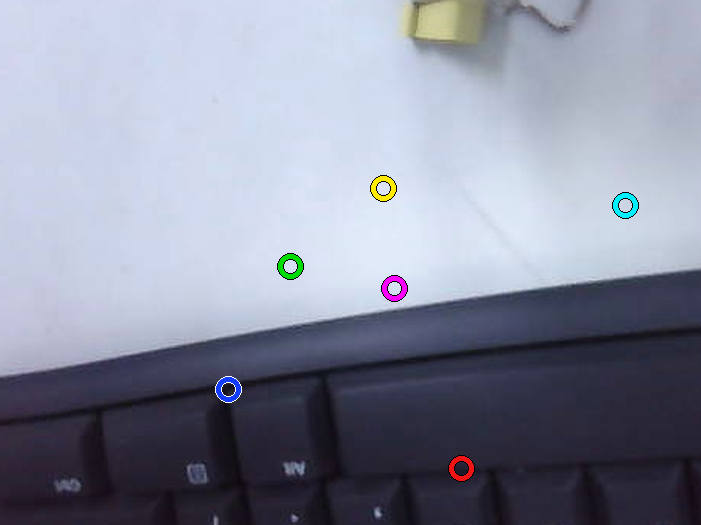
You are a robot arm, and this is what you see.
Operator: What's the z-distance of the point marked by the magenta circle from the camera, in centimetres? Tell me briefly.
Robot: About 15.6 cm.
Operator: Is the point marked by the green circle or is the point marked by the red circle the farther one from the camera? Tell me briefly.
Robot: Probably the point marked by the green circle.
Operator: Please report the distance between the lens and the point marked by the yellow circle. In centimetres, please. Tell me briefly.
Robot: Close to 15.1 cm.
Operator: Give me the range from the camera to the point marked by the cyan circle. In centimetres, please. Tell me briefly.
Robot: Depth: 13.8 cm.
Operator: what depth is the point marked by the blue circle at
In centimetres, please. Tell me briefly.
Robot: 15.4 cm, roughly.
